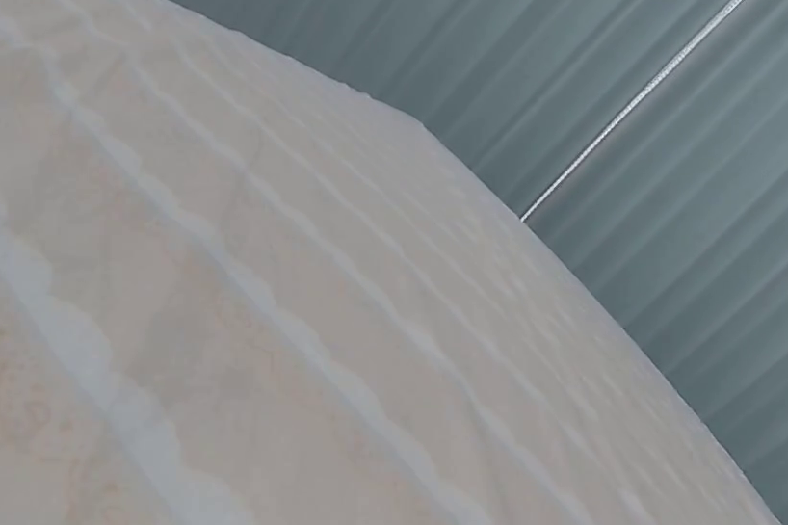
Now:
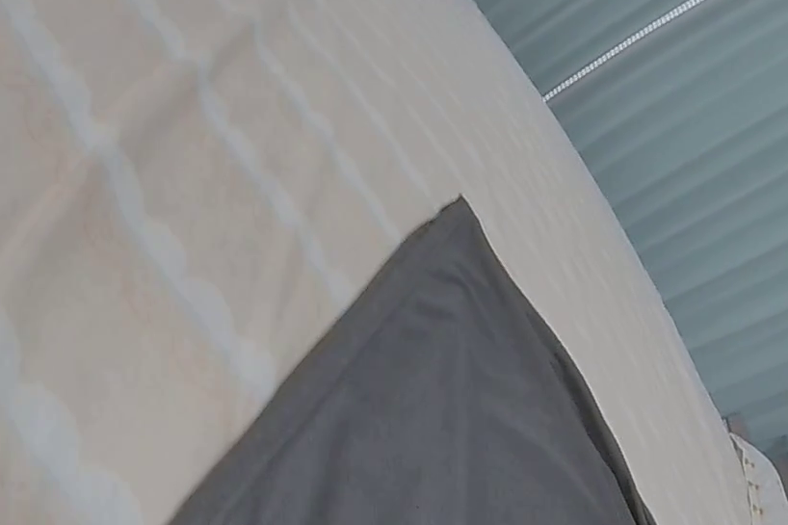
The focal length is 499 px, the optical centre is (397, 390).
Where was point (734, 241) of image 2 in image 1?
[768, 335]
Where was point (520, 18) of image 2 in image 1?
[479, 138]
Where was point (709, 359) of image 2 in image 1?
[766, 475]
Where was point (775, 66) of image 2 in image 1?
[769, 127]
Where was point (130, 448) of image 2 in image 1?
out of view
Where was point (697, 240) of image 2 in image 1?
[727, 344]
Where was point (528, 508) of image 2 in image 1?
out of view
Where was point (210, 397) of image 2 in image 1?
out of view
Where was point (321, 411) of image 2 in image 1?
out of view
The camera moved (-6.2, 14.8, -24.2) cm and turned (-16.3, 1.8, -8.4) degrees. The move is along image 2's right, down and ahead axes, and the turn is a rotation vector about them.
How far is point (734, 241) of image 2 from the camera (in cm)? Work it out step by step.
Same point in image 1: (768, 335)
Lens distortion: too large to triangulate
Depth by eye ≈ 138.2 cm
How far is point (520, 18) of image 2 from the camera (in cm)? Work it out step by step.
Same point in image 1: (479, 138)
Lens distortion: too large to triangulate
Depth by eye ≈ 131.4 cm
